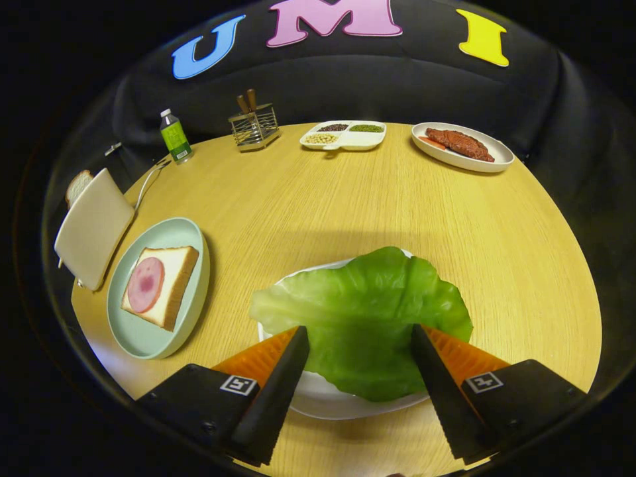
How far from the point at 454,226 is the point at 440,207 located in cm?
3.7

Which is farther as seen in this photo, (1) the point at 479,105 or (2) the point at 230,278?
(1) the point at 479,105

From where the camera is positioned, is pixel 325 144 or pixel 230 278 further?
pixel 325 144

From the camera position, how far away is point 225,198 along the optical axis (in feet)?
1.111

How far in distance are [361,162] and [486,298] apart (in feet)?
0.945

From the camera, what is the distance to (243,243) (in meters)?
0.261

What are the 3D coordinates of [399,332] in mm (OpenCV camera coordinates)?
(52, 73, 126)

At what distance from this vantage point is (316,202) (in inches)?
11.14

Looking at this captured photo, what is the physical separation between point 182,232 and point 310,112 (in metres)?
0.516

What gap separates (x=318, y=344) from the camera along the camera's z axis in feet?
0.438

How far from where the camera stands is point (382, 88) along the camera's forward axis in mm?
429

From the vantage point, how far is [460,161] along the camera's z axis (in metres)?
0.262

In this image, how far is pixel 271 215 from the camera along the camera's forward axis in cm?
28.4

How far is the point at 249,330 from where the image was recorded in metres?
0.181

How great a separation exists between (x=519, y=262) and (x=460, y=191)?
139 millimetres

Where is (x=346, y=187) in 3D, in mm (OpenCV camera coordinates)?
(37, -81, 292)

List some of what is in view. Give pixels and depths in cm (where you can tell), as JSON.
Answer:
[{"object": "white plate", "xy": [324, 400], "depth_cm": 11.8}, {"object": "pale green plate", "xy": [138, 334]}, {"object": "cord", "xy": [146, 182]}, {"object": "white toaster", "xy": [92, 228]}, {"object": "green bottle", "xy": [175, 136]}, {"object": "broad green lettuce leaf", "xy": [364, 311], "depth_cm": 13.9}]
